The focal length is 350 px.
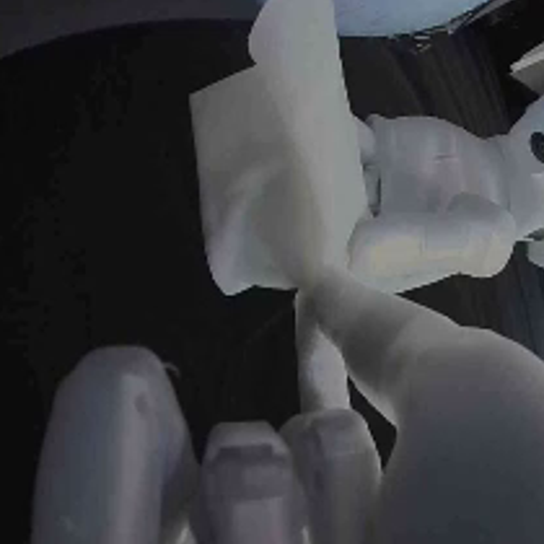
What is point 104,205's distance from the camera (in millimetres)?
588

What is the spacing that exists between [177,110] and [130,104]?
0.310 feet

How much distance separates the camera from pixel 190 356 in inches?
24.66

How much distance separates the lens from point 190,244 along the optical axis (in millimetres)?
671

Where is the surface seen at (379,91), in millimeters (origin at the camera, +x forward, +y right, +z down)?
(1167, 338, -522)

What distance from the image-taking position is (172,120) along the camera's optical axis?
2.260 feet

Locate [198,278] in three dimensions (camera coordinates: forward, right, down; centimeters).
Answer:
(66.7, -13.7, 0.6)

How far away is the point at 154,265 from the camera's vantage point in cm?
62.2

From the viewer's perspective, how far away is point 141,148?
2.110 feet

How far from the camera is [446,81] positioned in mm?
1597

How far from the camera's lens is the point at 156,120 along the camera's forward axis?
670 mm

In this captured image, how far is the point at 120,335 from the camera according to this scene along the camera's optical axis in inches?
22.20

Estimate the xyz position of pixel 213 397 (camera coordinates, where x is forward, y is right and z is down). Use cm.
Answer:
(63.6, -11.2, 17.7)

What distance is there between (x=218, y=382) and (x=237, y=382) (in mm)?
39
